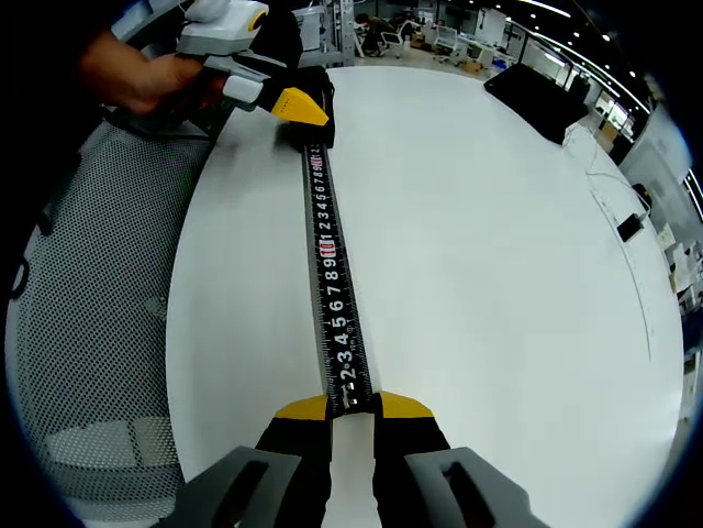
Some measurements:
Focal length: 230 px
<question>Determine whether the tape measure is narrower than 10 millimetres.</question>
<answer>no</answer>
